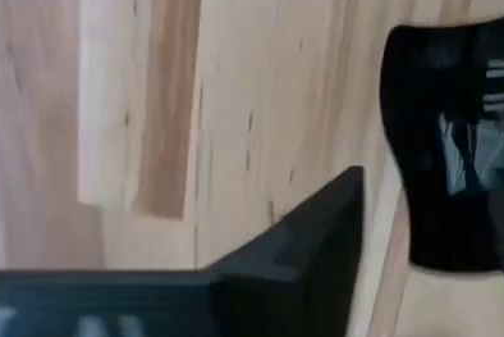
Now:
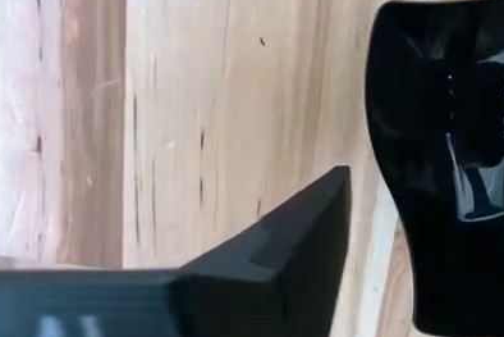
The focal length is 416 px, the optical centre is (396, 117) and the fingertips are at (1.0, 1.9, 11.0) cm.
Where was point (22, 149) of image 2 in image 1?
[114, 121]
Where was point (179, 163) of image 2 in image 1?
[232, 136]
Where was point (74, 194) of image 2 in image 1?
[150, 157]
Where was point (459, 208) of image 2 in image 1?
[451, 186]
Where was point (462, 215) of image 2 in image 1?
[453, 193]
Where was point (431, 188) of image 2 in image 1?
[429, 169]
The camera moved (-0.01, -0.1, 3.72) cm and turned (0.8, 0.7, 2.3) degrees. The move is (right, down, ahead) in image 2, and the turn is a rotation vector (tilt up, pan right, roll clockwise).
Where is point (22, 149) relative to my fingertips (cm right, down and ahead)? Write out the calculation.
In image 1: (114, 121)
Lens distortion: small
Without the rotation = (114, 121) rotated by (-0.8, -0.7, -2.3) degrees = (107, 138)
Disparity in x = 107 - 22 = 85 px
Pixels from centre = 107 - 396 = -289 px
Depth = (focal length * move right - pixels from centre * move ahead) / disparity = (416 * (-0.01) - (-289) * 3.72) / 85 = (-4.16 - (-1075.08)) / 85 = 1070.92 / 85 = 12.6 cm
Right of the camera ≈ -11.5 cm
Down from the camera ≈ 1.0 cm
Offset = (right, down, depth) - fingertips = (-11.5, 1.0, 12.6) - (1.0, 1.9, 11.0) = (-12.5, -0.9, 1.6) cm
Would closing now pinch that exact spot? no
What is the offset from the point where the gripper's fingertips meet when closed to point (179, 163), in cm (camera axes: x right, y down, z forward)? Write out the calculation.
In image 1: (232, 136)
Lens distortion: small
Without the rotation = (232, 136) rotated by (-0.8, -0.7, -2.3) degrees = (227, 149)
Disparity in x = 227 - 179 = 48 px
Pixels from centre = 227 - 396 = -169 px
Depth = (focal length * move right - pixels from centre * move ahead) / disparity = (416 * (-0.01) - (-169) * 3.72) / 48 = (-4.16 - (-628.68)) / 48 = 624.52 / 48 = 13.0 cm
Right of the camera = (x - centre x) * depth / focal length = (179 - 396) * 13.0 / 416 = -6.8 cm
Down from the camera = (y - centre y) * depth / focal length = (163 - 117) * 13.0 / 416 = 1.4 cm
Offset = (right, down, depth) - fingertips = (-6.8, 1.4, 13.0) - (1.0, 1.9, 11.0) = (-7.8, -0.5, 2.0) cm
Would closing now pinch that exact spot? no
